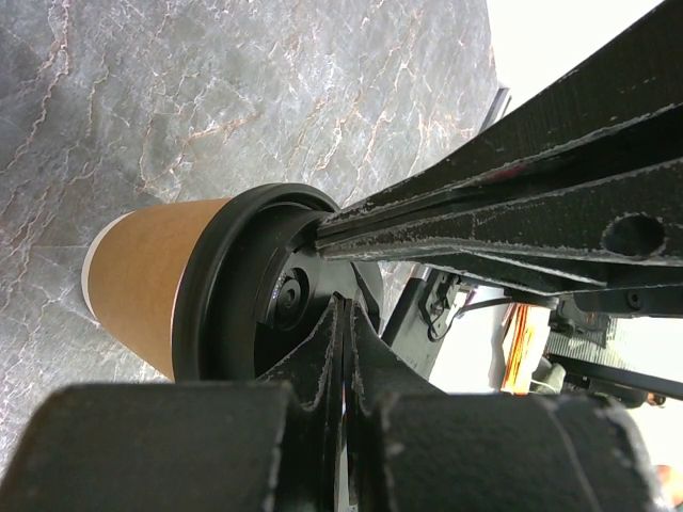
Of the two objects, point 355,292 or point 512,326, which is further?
point 512,326

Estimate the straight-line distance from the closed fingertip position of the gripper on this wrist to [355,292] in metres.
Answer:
0.010

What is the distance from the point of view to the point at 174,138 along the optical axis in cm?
20.1

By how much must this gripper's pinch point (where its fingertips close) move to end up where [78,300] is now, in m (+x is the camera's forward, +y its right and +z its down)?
(0.025, -0.111, -0.001)

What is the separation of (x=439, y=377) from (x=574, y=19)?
1.647ft

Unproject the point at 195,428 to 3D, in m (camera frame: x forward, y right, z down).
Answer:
(0.032, -0.012, 0.013)

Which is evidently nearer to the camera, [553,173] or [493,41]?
[553,173]

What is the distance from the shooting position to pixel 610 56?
0.075m

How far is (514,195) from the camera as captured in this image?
95 mm

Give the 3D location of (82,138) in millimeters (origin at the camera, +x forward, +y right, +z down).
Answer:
(168, -107, -48)

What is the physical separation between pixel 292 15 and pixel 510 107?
0.512m

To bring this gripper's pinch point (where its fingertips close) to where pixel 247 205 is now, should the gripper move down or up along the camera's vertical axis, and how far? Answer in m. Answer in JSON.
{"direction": "up", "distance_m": 0.034}

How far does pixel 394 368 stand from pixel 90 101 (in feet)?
0.540

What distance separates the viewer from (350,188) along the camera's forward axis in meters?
0.327

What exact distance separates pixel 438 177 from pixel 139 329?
0.101m

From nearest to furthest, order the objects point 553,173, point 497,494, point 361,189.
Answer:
point 497,494 < point 553,173 < point 361,189

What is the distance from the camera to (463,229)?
0.094 m

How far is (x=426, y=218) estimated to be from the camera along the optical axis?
4.03 inches

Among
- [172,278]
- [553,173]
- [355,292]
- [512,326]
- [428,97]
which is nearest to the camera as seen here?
[553,173]

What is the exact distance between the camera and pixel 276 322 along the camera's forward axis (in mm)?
116

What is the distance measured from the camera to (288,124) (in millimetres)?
262

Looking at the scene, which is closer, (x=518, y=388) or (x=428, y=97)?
(x=428, y=97)

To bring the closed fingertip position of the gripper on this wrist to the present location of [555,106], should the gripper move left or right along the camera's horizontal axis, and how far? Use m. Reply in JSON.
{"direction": "right", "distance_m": 0.043}

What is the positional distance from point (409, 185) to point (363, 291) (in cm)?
6.5

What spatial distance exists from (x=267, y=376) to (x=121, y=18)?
0.563 feet

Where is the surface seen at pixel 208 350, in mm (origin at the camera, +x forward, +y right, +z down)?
(111, -37, 25)

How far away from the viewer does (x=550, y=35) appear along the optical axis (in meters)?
0.571
